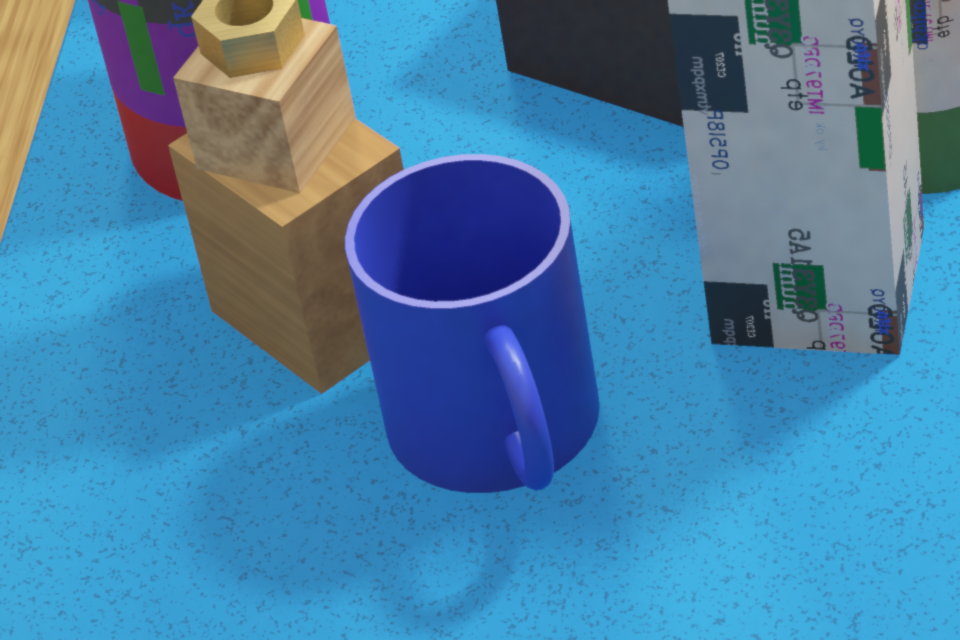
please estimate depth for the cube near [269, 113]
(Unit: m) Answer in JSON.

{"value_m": 1.20}

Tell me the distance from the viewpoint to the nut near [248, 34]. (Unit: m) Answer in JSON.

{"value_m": 1.19}

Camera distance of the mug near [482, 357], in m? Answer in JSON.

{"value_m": 1.17}

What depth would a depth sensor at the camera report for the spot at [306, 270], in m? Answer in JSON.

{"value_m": 1.23}

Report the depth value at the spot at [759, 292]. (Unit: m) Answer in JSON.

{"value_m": 1.23}

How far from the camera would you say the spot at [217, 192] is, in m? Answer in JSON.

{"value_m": 1.24}

